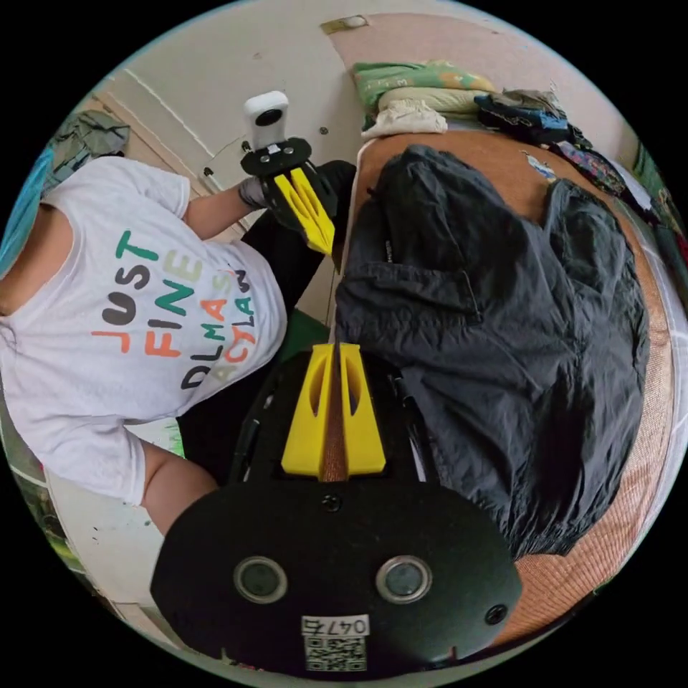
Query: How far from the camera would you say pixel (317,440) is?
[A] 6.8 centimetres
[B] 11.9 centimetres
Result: A
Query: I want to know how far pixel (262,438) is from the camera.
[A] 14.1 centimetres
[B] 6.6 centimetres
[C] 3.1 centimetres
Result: B
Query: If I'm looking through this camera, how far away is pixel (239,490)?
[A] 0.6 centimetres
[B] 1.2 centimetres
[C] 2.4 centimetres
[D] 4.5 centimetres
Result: D
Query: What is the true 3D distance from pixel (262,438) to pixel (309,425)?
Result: 1.8 centimetres
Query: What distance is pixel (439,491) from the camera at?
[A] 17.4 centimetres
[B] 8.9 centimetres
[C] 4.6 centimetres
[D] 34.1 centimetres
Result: C
